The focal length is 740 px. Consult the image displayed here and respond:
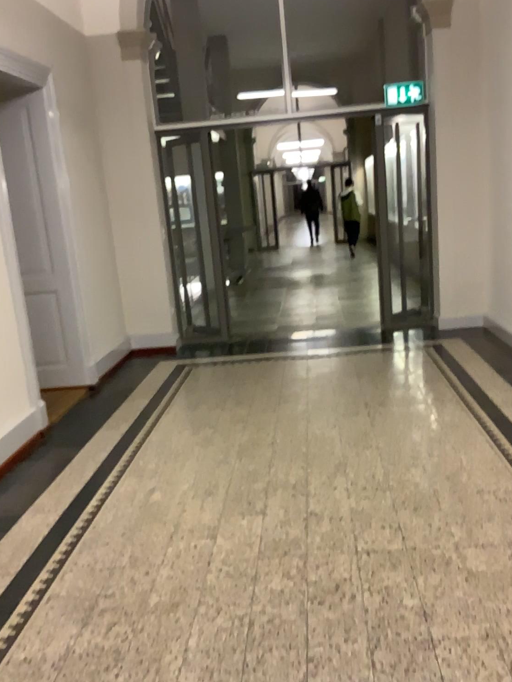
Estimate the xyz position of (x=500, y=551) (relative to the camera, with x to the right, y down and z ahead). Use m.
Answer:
(0.95, 0.82, 2.84)

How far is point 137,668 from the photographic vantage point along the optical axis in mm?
2352

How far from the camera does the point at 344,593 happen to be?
8.77 ft

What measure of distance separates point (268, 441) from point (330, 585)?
180cm

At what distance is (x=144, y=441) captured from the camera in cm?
462

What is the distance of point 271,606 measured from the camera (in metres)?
2.64

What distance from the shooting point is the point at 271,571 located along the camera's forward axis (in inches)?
114

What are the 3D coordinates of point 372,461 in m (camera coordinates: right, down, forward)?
(0.63, 0.65, 3.98)

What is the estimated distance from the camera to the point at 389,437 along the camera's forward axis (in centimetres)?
435

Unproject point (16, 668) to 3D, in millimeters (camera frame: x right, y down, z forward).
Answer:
(-782, 1072, 2416)

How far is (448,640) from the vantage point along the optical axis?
2.31 metres

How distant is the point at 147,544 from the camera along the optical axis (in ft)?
10.5

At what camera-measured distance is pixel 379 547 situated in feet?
9.75
